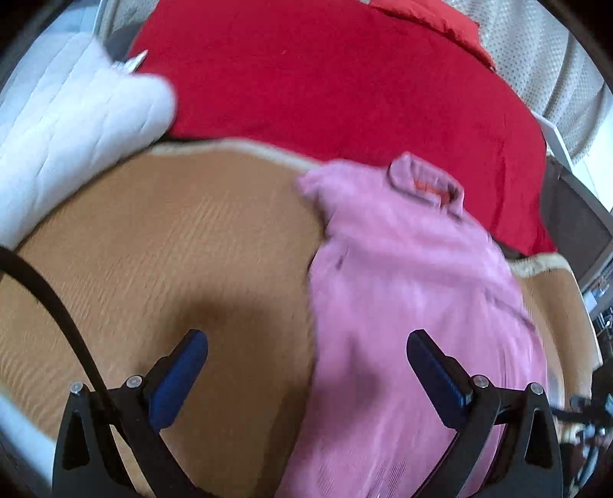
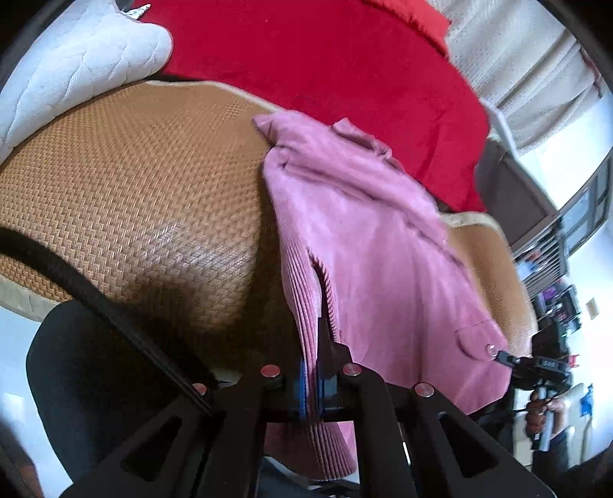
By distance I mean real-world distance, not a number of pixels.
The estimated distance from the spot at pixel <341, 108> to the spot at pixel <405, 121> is 22cm.
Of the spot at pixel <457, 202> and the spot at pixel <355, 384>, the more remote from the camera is the spot at pixel <457, 202>.
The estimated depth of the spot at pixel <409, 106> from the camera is 56cm.
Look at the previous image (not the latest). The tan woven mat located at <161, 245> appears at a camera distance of 18cm.
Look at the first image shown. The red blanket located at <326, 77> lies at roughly 37cm from the camera.
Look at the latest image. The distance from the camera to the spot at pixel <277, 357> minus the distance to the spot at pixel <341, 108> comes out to -44cm.
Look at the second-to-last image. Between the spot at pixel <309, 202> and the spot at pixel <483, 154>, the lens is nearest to the spot at pixel <309, 202>.
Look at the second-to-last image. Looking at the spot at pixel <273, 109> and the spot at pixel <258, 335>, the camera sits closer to the spot at pixel <258, 335>.
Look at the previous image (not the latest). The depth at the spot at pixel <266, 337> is 16cm.
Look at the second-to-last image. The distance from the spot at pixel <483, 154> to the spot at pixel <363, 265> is 51cm.
